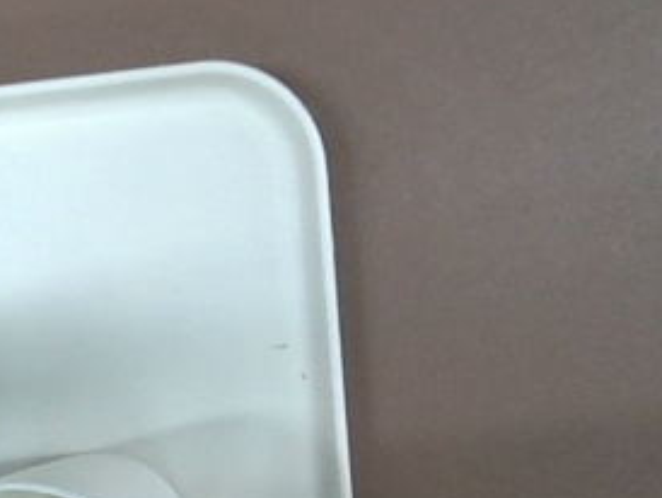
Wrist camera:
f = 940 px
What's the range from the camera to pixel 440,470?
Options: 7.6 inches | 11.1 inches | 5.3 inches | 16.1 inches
11.1 inches
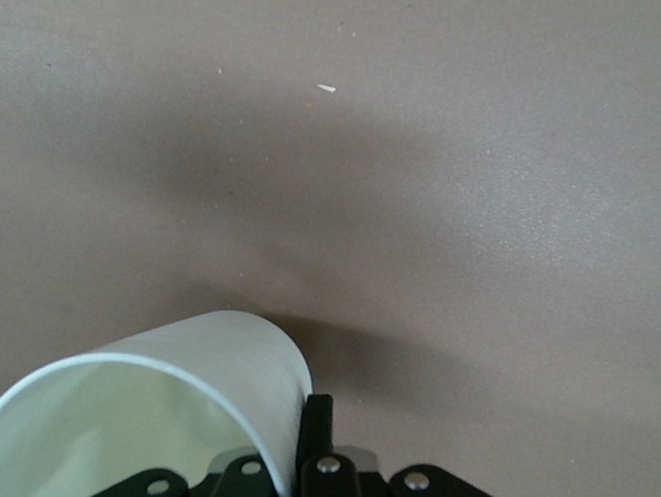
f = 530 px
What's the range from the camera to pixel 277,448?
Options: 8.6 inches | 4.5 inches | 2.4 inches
4.5 inches
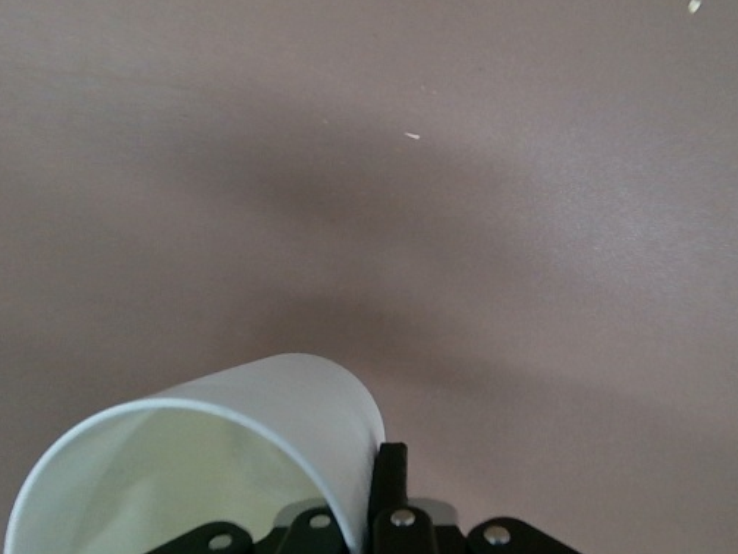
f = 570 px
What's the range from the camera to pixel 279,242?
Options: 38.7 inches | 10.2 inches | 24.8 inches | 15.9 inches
10.2 inches
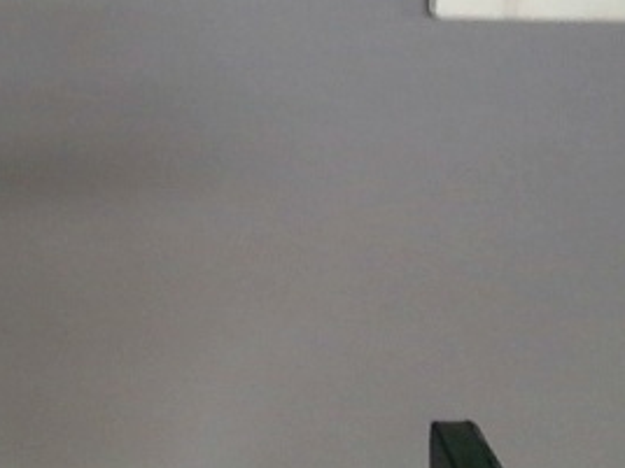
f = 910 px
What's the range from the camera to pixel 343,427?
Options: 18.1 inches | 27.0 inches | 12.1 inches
27.0 inches
